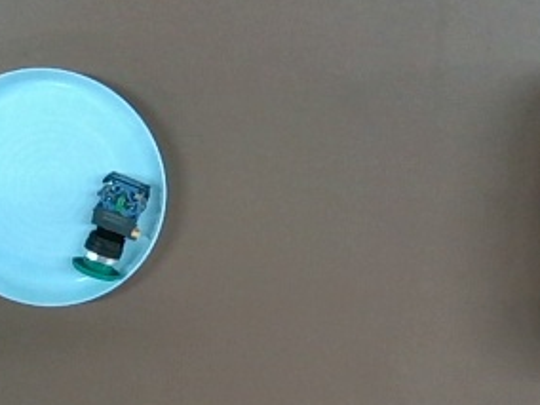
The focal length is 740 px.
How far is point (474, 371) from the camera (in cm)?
59.7
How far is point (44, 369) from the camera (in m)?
0.600
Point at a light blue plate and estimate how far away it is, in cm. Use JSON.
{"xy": [29, 143], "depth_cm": 56.9}
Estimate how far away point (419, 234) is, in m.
0.579
